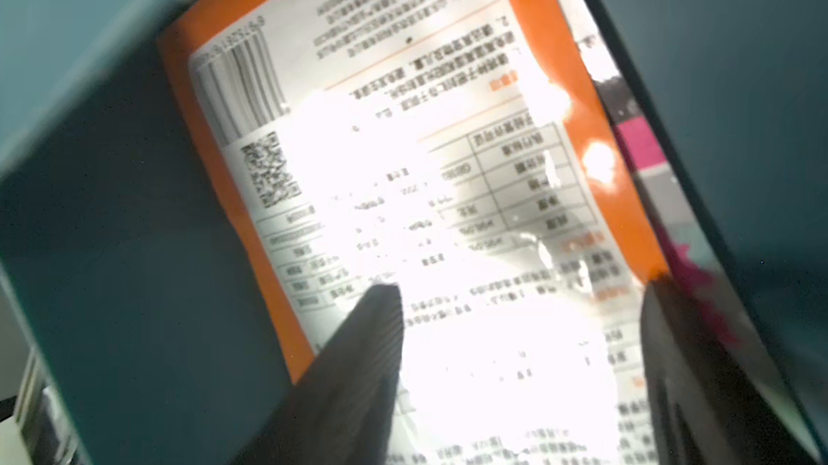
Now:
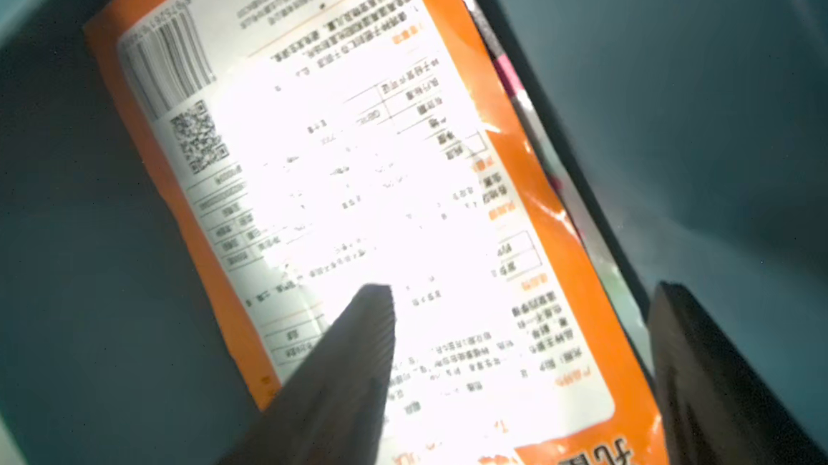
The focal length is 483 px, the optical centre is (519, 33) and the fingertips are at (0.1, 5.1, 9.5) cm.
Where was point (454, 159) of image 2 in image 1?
[556, 228]
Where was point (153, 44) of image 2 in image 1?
[225, 66]
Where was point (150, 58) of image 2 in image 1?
[221, 80]
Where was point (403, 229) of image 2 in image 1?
[492, 297]
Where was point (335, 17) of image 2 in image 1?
[424, 54]
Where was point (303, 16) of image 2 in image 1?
[386, 50]
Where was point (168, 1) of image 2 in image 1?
[241, 20]
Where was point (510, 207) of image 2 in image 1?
[623, 290]
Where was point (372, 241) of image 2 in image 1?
[455, 304]
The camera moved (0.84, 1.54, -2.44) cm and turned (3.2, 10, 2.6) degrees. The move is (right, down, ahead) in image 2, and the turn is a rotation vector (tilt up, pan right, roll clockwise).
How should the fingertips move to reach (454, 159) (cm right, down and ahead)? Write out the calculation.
Match in image 1: (556, 228)
Lens distortion: small
With the camera's turn undone = (556, 228) rotated by (-3.2, -10, -2.6) degrees = (481, 260)
Disparity in y = 260 − 159 = 101 px
Pixels from centre = 260 − 33 = 227 px
Depth = (focal length × move down − pixels from centre × move ahead) / disparity = (483 × 1.54 − 227 × (-2.44)) / 101 = (743.82 − (-553.88)) / 101 = 1297.7 / 101 = 12.8 cm
Right of the camera ≈ -1.7 cm
Down from the camera ≈ 3.1 cm
Offset = (right, down, depth) − fingertips = (-1.7, 3.1, 12.8) − (0.1, 5.1, 9.5) = (-1.8, -2.0, 3.3) cm
Between the fingers? no
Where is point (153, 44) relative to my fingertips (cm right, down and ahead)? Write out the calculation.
Match in image 1: (225, 66)
Lens distortion: small
With the camera's turn undone = (225, 66) rotated by (-3.2, -10, -2.6) degrees = (94, 117)
Disparity in y = 117 − 44 = 73 px
Pixels from centre = 117 − 33 = 84 px
Depth = (focal length × move down − pixels from centre × move ahead) / disparity = (483 × 1.54 − 84 × (-2.44)) / 73 = (743.82 − (-204.96)) / 73 = 948.78 / 73 = 13.0 cm
Right of the camera = (x − centre x) × depth / focal length = (153 − 519) × 13.0 / 483 = -9.9 cm
Down from the camera = (y − centre y) × depth / focal length = (44 − 33) × 13.0 / 483 = 0.3 cm
Offset = (right, down, depth) − fingertips = (-9.9, 0.3, 13.0) − (0.1, 5.1, 9.5) = (-10.0, -4.8, 3.5) cm
Between the fingers? no
